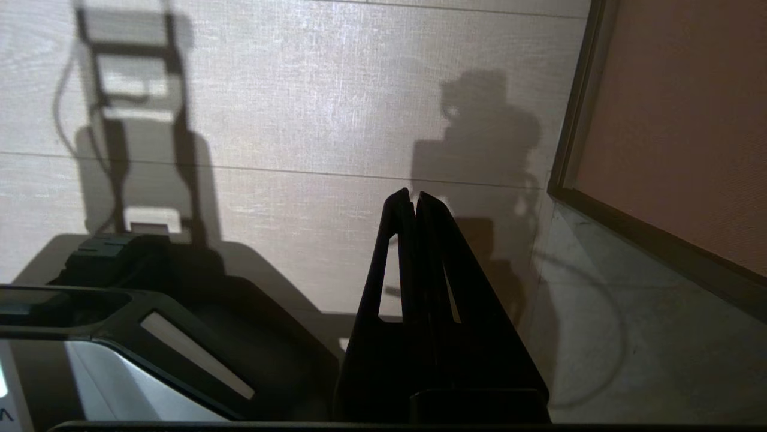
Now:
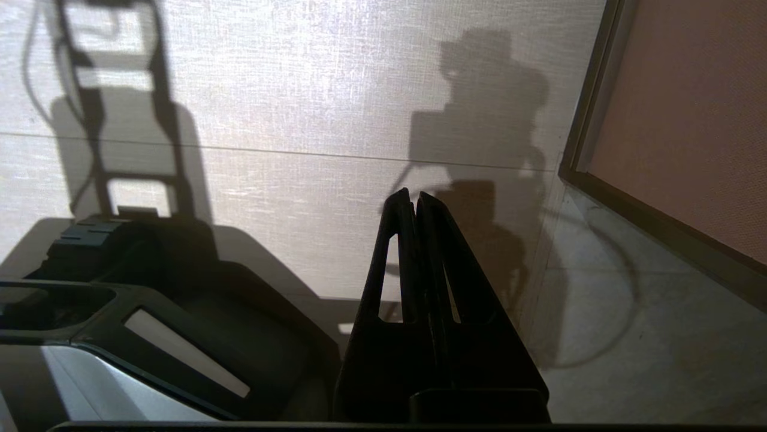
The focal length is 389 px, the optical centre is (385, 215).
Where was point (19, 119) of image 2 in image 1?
[44, 141]
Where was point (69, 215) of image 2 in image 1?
[84, 231]
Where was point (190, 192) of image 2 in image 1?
[200, 209]
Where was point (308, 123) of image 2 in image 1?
[313, 145]
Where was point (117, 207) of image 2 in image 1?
[130, 224]
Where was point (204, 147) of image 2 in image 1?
[215, 167]
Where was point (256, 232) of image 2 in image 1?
[262, 248]
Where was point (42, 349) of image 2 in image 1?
[65, 344]
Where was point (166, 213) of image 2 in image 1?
[177, 229]
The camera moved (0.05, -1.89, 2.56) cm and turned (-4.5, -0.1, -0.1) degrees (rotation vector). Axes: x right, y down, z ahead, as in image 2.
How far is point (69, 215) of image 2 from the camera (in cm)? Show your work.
Same point in image 1: (84, 231)
Lens distortion: small
Without the rotation = (84, 231) rotated by (4.5, 0.1, 0.1) degrees = (85, 200)
Shift in x = 85 − 69 = 16 px
Pixels from centre = 85 − 385 = -300 px
Depth = (focal length × move right − pixels from centre × move ahead) ÷ shift = (389 × 0.05 − (-300) × 2.56) ÷ 16 = (19.45 − (-768)) ÷ 16 = 787.45 ÷ 16 = 49.2 cm
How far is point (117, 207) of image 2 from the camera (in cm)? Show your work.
Same point in image 1: (130, 224)
Lens distortion: small
Without the rotation = (130, 224) rotated by (4.5, 0.1, 0.1) degrees = (131, 193)
Shift in x = 131 − 117 = 14 px
Pixels from centre = 131 − 385 = -254 px
Depth = (focal length × move right − pixels from centre × move ahead) ÷ shift = (389 × 0.05 − (-254) × 2.56) ÷ 14 = (19.45 − (-650.24)) ÷ 14 = 669.69 ÷ 14 = 47.8 cm
